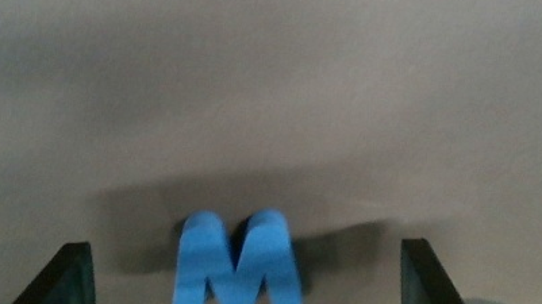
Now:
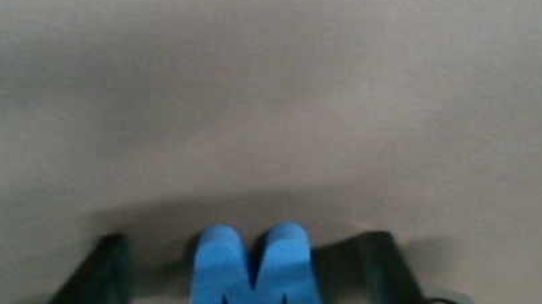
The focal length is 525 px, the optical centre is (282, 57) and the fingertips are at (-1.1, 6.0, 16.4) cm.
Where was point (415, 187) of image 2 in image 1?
[402, 169]
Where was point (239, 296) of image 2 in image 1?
[222, 278]
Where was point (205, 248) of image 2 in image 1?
[189, 233]
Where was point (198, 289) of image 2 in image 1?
[182, 272]
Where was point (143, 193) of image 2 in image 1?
[130, 178]
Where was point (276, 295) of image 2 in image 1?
[256, 277]
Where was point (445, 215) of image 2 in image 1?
[431, 196]
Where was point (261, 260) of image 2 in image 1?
[242, 245]
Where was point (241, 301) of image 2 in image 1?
[223, 283]
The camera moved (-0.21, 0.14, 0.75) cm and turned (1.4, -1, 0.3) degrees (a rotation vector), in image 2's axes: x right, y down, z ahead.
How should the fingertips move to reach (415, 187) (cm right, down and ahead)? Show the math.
In image 1: (402, 169)
Lens distortion: small
Corrected for the turn = (402, 169) rotated by (-1.4, 1, -0.3) degrees = (413, 182)
Disparity in y = 182 - 187 = -5 px, too small to triangulate
Depth by eye ≈ 14.6 cm
Right of the camera = (x - centre x) · depth / focal length = (415 - 282) · 14.6 / 525 = 3.7 cm
Down from the camera = (y - centre y) · depth / focal length = (187 - 57) · 14.6 / 525 = 3.6 cm
From the fingertips = (right, down, depth) - fingertips = (3.7, 3.6, 14.6) - (-1.1, 6.0, 16.4) = (4.8, -2.4, -1.8) cm
Would the fingertips close on that exact spot? no
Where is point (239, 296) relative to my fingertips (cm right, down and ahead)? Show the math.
In image 1: (222, 278)
Lens distortion: small
Corrected for the turn = (222, 278) rotated by (-1.4, 1, -0.3) degrees = (232, 293)
Disparity in x = 232 - 239 = -7 px, too small to triangulate
Depth by eye ≈ 14.5 cm
Right of the camera = (x - centre x) · depth / focal length = (239 - 282) · 14.5 / 525 = -1.2 cm
Down from the camera = (y - centre y) · depth / focal length = (296 - 57) · 14.5 / 525 = 6.6 cm
From the fingertips = (right, down, depth) - fingertips = (-1.2, 6.6, 14.5) - (-1.1, 6.0, 16.4) = (-0.1, 0.6, -1.9) cm
Would the fingertips close on that exact spot? yes
